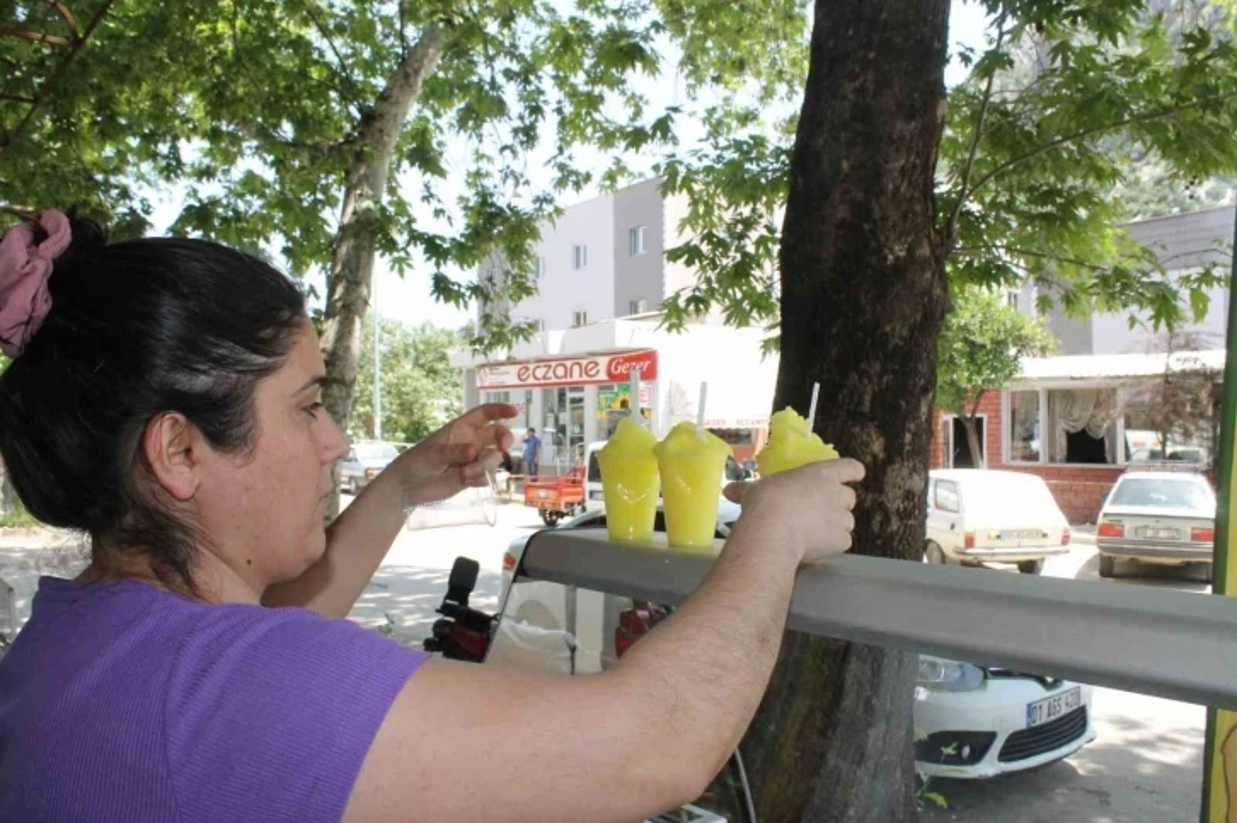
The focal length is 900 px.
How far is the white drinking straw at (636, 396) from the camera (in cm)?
170.0
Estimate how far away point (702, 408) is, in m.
1.496
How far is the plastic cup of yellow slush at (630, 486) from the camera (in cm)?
161.6
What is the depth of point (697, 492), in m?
1.494
